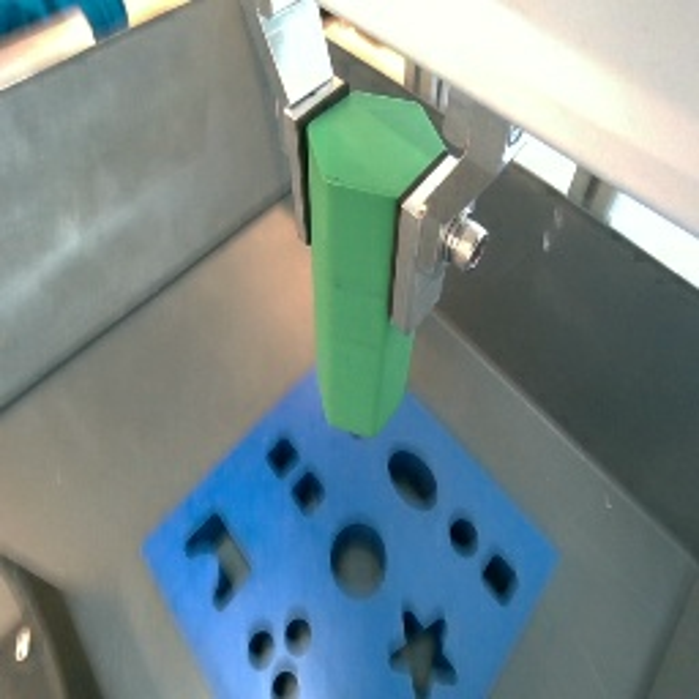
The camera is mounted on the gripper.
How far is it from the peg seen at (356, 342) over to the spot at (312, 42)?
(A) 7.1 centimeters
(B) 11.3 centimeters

(A)

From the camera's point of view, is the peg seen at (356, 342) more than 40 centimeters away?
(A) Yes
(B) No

(B)

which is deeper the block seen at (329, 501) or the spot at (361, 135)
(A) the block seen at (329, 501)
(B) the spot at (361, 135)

(A)

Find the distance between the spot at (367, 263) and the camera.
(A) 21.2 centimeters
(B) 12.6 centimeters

(B)

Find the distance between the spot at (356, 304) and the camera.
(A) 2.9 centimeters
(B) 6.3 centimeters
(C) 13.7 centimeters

(C)

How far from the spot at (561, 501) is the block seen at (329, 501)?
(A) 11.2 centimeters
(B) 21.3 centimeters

(B)

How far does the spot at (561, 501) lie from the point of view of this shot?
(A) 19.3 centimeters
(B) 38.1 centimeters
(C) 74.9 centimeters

(B)

